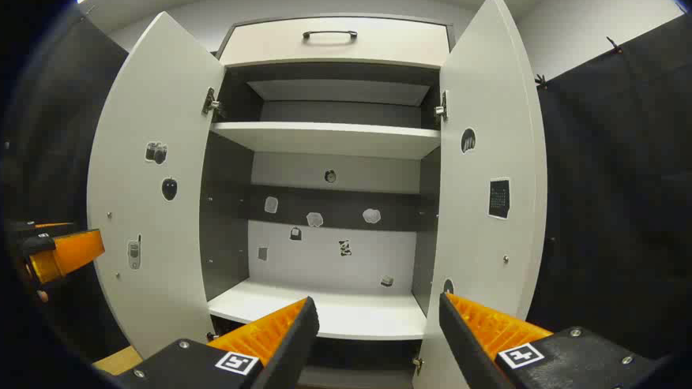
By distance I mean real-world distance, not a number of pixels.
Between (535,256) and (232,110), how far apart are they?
26.93 inches

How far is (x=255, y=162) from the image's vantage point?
0.758 m

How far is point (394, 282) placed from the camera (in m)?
0.719

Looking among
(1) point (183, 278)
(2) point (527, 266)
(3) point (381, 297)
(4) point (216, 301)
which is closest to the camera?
(2) point (527, 266)

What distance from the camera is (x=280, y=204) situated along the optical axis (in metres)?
0.748

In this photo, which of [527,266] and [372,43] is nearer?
[527,266]

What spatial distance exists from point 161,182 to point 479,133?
0.514m

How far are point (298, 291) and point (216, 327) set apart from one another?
0.905ft

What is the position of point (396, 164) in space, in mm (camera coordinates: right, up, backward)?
(150, 101, -737)

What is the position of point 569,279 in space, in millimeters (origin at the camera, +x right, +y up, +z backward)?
(801, -380, -596)

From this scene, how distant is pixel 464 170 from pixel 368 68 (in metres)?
0.344

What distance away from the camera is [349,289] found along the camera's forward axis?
0.724 metres

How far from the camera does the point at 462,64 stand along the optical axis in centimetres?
34.0

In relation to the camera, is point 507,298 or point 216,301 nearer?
point 507,298

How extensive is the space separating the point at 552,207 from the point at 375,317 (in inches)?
32.87

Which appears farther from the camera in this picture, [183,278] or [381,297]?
[381,297]

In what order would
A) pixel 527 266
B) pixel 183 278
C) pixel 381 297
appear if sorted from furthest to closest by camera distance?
pixel 381 297 > pixel 183 278 > pixel 527 266

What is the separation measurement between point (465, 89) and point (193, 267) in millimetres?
640

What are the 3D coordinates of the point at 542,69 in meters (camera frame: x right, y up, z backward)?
(1.383, 1.003, -1.172)

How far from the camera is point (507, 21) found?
187 mm

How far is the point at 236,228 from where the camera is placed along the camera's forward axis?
66.6cm

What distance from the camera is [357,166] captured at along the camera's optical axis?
744 mm

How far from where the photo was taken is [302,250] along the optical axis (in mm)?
737
